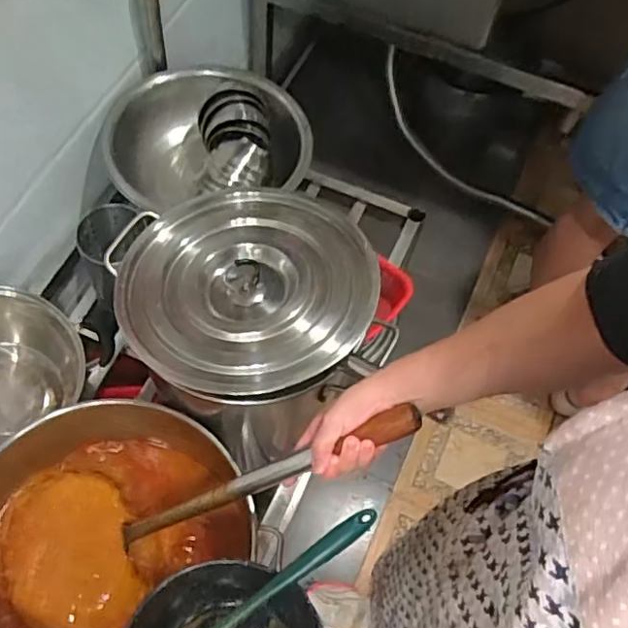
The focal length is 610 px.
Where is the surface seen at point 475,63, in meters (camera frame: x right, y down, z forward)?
(0.313, -0.483, 1.352)

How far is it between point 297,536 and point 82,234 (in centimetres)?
76.8

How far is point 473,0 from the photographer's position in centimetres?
124.0

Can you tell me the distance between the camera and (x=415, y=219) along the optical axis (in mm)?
1209

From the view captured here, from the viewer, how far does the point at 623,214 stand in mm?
1083

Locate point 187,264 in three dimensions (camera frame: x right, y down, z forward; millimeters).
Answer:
(-153, -51, 729)

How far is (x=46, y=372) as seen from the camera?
974mm

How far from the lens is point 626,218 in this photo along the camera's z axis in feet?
3.56

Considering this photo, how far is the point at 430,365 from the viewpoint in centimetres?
54.9

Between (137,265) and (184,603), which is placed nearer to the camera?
(184,603)

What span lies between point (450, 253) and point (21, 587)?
124.8 cm

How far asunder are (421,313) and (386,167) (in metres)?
0.41

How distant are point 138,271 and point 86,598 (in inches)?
15.87

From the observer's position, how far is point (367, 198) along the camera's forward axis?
1200 mm

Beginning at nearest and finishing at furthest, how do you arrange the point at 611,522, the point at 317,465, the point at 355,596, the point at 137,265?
the point at 611,522 → the point at 317,465 → the point at 137,265 → the point at 355,596

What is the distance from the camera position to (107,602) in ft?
2.26

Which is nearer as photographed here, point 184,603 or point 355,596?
point 184,603

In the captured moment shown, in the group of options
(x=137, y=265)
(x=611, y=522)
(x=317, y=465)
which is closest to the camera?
(x=611, y=522)

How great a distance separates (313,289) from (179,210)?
0.21 metres

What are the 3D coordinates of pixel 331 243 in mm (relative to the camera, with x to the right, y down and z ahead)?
(17, -79, 782)

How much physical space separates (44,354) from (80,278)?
243 millimetres

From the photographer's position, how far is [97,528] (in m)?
0.72
